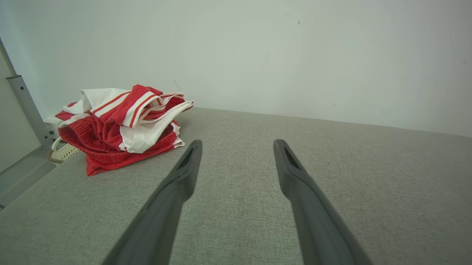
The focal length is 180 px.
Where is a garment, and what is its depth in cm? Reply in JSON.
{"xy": [133, 134], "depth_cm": 25.0}
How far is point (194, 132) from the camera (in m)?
0.364
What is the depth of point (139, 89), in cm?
27.1
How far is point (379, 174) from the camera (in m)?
0.279
